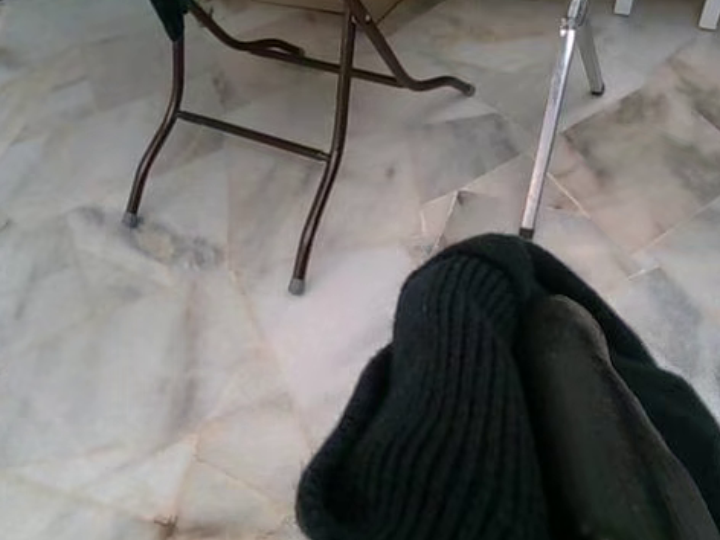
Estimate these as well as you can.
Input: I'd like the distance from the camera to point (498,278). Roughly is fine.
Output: 78 millimeters.
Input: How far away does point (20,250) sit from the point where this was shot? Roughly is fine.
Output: 1215 millimeters.
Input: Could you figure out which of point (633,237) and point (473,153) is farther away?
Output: Point (473,153).
